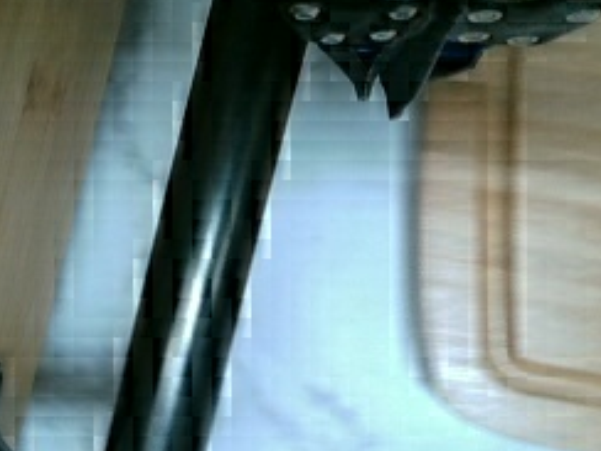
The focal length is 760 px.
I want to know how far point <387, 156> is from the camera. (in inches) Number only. 9.3
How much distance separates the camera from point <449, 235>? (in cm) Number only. 22.0
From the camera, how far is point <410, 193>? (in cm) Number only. 23.6
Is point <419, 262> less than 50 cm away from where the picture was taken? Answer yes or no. Yes.
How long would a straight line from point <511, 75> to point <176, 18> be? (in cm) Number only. 10.0
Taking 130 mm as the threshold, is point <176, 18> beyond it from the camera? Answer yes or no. Yes.
